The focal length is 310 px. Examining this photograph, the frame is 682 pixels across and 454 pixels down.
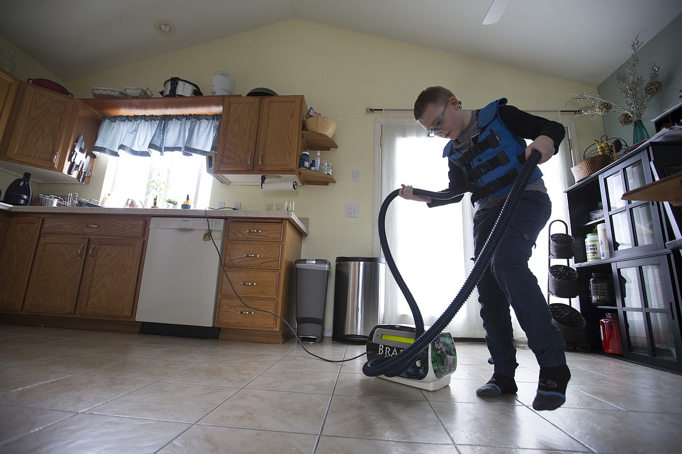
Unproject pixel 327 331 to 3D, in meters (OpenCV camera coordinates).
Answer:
(-0.12, 0.88, 2.65)

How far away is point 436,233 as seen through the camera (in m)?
2.79

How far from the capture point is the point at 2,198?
2.83 meters

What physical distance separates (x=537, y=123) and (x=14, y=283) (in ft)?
11.6

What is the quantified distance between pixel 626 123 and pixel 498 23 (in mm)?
1293

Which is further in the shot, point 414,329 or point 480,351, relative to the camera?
point 480,351

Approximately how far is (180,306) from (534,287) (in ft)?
7.07

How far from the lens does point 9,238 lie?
252 cm

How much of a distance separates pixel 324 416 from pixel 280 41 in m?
3.50

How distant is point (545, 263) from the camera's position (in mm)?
2699

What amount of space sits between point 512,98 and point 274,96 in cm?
227

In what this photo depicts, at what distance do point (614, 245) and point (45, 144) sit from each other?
4.62 metres

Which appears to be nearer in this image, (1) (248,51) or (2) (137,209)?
(2) (137,209)

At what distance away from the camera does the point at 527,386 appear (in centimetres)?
124

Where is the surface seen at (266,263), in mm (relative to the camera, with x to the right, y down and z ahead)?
(-534, 260, 2240)

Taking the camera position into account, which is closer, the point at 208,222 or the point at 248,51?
the point at 208,222

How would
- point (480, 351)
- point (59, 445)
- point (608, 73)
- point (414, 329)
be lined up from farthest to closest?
point (608, 73) > point (480, 351) > point (414, 329) > point (59, 445)

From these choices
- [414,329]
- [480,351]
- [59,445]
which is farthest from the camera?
[480,351]

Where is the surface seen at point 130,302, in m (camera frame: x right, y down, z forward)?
(-1.52, 0.55, 2.28)

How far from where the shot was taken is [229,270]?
2240mm

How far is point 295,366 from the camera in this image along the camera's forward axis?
4.77ft

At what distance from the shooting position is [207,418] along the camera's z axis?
2.55 ft

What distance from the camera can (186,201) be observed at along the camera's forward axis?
2932mm
